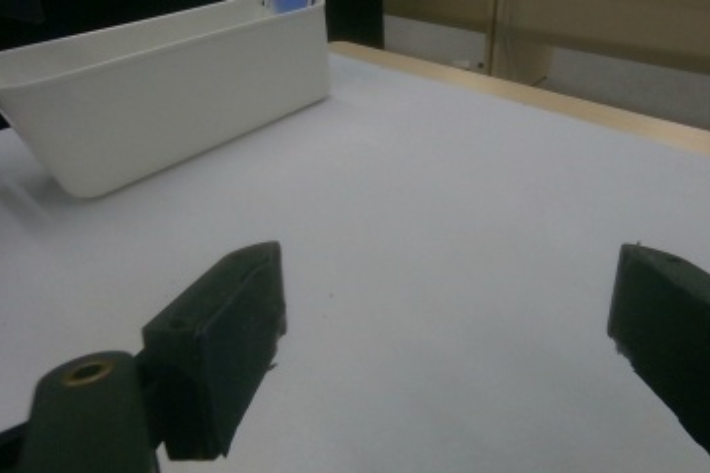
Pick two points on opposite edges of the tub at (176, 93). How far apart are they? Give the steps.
Real size ≈ 25.1 cm
Edge pixels: (16, 131), (325, 61)
Size in pixels = √((325 − 16)² + (131 − 61)²) = 317 px
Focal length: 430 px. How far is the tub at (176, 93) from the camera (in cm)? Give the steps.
Depth = focal length × real size / size in pixels = 430 × 25.1 / 317 = 34.0 cm
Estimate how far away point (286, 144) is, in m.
0.385
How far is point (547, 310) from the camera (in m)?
0.235
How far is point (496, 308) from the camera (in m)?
0.238
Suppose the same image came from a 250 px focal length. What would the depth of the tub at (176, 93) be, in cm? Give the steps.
Depth = focal length × real size / size in pixels = 250 × 25.1 / 317 = 19.8 cm
